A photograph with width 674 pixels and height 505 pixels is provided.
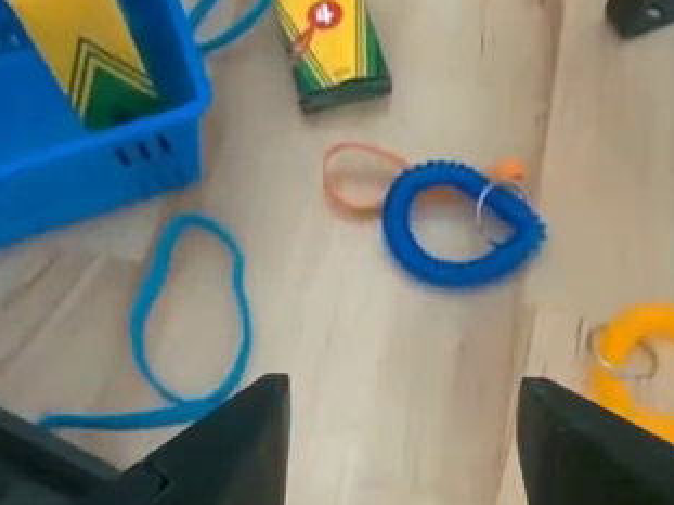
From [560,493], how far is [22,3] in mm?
180

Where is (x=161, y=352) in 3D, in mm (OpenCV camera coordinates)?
(-61, 35, 247)

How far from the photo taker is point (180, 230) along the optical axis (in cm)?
26.6

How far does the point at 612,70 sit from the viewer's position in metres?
0.29

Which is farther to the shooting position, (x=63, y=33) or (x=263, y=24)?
(x=263, y=24)

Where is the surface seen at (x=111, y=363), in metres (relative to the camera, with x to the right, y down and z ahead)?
(-0.079, 0.039, 0.246)

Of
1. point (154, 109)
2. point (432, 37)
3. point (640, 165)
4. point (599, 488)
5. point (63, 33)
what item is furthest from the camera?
point (432, 37)

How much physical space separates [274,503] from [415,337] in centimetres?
16.0

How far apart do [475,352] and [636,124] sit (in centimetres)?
11.7

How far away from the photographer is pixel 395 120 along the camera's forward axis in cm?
28.3

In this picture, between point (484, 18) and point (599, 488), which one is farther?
point (484, 18)

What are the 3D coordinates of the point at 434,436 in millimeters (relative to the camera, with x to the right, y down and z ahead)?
(33, 61, 231)

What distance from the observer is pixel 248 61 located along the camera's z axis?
298mm

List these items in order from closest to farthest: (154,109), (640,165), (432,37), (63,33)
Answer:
(63,33), (154,109), (640,165), (432,37)

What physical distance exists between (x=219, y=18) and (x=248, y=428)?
0.26 m

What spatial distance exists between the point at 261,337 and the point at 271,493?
161 millimetres

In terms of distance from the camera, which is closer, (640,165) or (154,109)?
(154,109)

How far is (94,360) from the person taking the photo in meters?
0.25

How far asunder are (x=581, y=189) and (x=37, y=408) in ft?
0.70

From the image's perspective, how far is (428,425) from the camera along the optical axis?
23.3 cm

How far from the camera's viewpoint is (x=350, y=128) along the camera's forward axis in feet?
0.93

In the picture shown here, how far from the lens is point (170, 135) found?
0.23 metres

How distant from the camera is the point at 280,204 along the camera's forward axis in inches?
10.61
